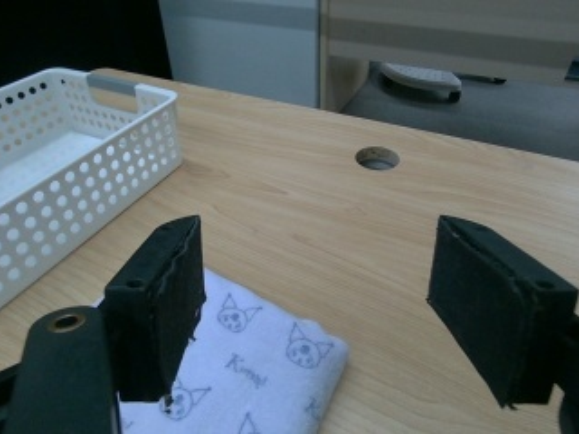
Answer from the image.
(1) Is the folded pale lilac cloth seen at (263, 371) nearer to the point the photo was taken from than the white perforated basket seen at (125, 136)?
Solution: Yep
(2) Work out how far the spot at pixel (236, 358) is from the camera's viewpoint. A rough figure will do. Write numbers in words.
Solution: Twenty-four centimetres
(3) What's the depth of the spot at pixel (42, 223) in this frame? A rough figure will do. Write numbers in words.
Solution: Thirty-one centimetres
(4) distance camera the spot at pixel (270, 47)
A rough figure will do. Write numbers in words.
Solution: One hundred fifty centimetres
